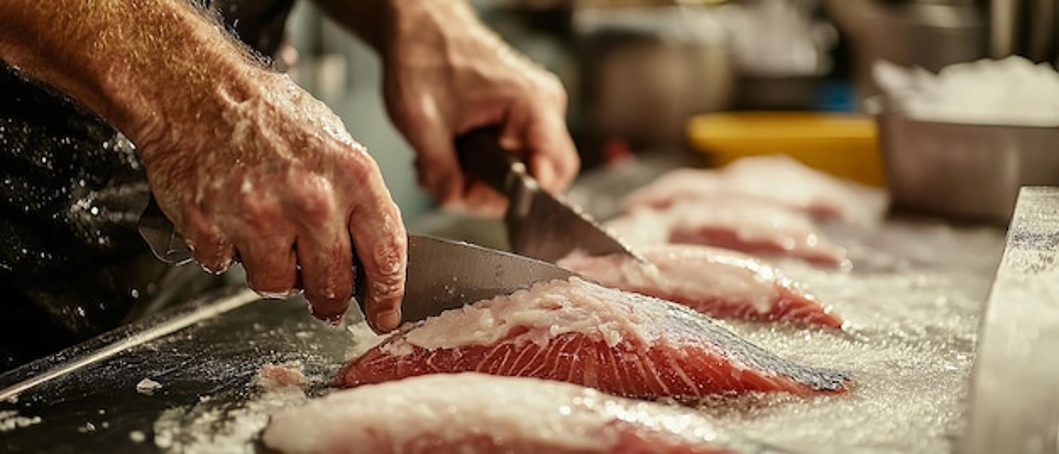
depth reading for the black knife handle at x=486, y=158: 1.43 meters.
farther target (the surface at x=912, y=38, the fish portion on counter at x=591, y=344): The surface at x=912, y=38.
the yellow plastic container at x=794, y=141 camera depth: 2.05 meters.
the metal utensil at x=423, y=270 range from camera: 1.09 meters.
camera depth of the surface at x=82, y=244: 1.27 meters.
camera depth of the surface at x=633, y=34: 2.43 meters.
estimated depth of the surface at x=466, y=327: 1.06 meters.
